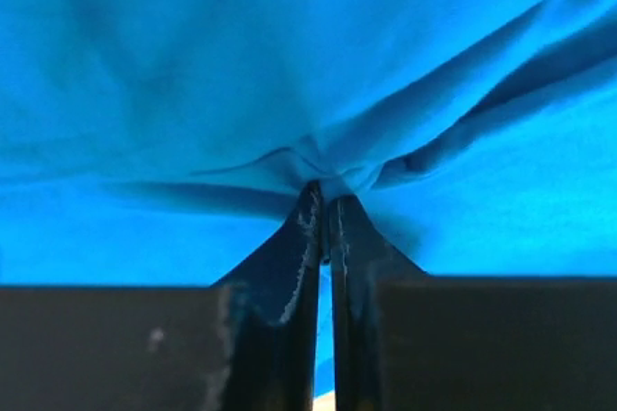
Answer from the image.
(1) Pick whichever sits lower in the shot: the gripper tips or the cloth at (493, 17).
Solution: the gripper tips
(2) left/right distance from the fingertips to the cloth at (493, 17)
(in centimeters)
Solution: right by 3.7 centimeters
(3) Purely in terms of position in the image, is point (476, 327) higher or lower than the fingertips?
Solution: lower
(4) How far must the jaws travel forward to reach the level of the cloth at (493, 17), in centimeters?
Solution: about 1.5 centimeters
